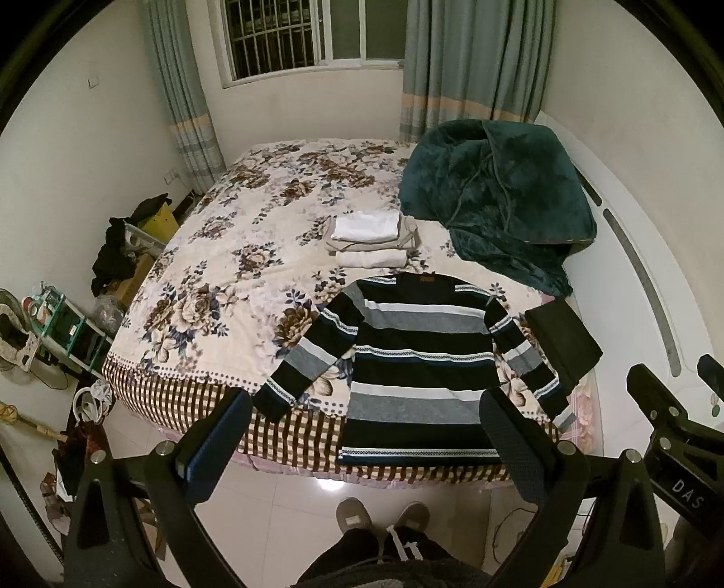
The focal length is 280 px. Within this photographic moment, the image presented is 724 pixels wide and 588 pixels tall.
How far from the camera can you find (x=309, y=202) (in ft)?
3.738

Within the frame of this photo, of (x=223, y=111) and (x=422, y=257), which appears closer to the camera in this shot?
(x=422, y=257)

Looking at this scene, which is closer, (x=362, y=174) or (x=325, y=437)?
(x=325, y=437)

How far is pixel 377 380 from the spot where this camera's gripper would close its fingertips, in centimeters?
60.3

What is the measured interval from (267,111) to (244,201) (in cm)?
99.3

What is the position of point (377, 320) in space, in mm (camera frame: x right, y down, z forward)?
(34, 32, 806)

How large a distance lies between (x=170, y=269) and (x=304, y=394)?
0.822 m

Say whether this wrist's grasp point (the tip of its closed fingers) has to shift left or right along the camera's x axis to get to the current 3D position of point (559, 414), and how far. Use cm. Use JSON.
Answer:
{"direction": "right", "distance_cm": 53.9}

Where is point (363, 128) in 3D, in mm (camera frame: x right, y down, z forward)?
(-13, -1240, 1625)

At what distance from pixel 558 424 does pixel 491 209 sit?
79.7 centimetres

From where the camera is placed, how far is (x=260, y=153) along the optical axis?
151.4 cm

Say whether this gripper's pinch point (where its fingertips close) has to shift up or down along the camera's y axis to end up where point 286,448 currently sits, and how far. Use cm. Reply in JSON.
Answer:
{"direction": "down", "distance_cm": 32.3}

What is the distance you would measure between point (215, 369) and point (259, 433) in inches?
9.63

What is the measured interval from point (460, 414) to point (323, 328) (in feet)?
1.447

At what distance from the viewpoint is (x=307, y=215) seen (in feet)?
3.568

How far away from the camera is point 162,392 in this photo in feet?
2.265

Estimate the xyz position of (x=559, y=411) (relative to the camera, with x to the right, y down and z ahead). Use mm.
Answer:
(541, 285, 598)

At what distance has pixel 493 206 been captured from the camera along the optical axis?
951 millimetres

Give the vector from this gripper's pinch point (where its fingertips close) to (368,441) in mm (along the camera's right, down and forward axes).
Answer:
(8, 288, 496)

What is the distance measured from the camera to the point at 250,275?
0.927 meters

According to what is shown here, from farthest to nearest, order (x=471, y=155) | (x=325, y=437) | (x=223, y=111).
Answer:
(x=223, y=111) → (x=471, y=155) → (x=325, y=437)

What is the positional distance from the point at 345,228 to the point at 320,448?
67.8 cm

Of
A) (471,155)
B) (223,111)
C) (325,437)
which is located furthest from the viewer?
(223,111)

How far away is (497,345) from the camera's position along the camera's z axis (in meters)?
0.750

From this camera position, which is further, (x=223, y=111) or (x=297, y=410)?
(x=223, y=111)

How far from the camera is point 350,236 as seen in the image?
89.0 cm

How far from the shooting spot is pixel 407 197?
107.7 cm
